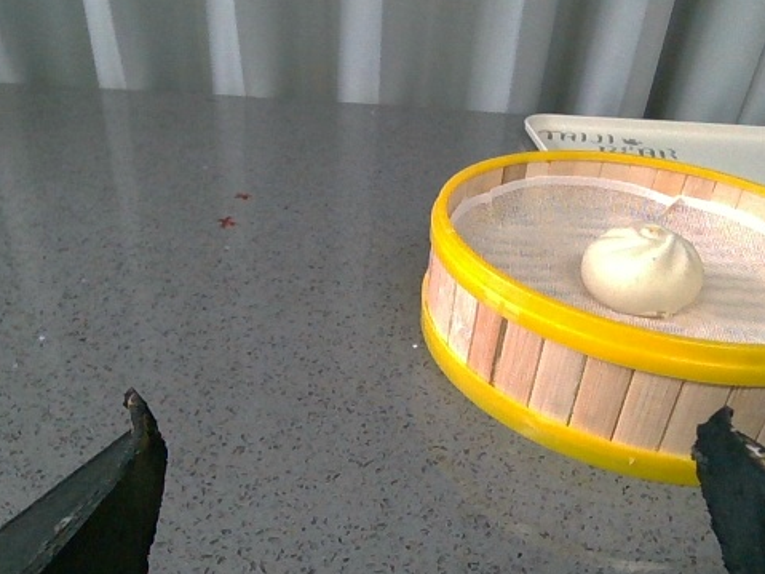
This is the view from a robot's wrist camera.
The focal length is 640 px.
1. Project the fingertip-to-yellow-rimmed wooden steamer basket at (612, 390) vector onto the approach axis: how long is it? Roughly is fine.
0.12 m.
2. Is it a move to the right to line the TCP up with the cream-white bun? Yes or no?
Yes.
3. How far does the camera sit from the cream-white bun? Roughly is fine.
0.31 m.
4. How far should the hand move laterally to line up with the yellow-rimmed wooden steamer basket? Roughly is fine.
Right by 0.09 m.
